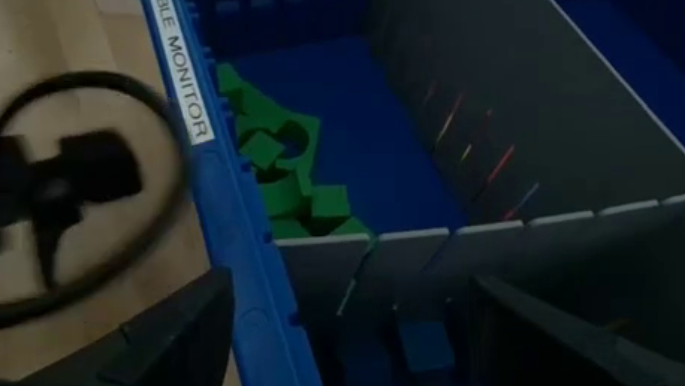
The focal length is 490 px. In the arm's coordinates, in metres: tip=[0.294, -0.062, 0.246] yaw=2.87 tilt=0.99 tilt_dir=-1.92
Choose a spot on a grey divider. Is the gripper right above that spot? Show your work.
Grey divider: pixel (323, 259)
Going straight down, the gripper lands at: (318, 368)
Error right in the picture ≈ 0.006 m
Error up in the picture ≈ 0.050 m
Picture right, in the arm's axes = (cos(yaw), sin(yaw)) = (cos(2.87), sin(2.87)) = (-0.963, 0.268)
Picture up, in the arm's axes = (-sin(yaw), cos(yaw)) = (-0.268, -0.963)
Move = error right × picture right + error up × picture up = 0.006 × (-0.963, 0.268) + 0.050 × (-0.268, -0.963) = (-0.019, -0.047) m
Goal = tip + move = (0.294, -0.062) + (-0.019, -0.047) = (0.275, -0.109) m
Length of the move = √((-0.019)² + (-0.047)²) = 0.051 m
Lined up (within 0.02 m)? 0.051 ≥ 0.02, so no
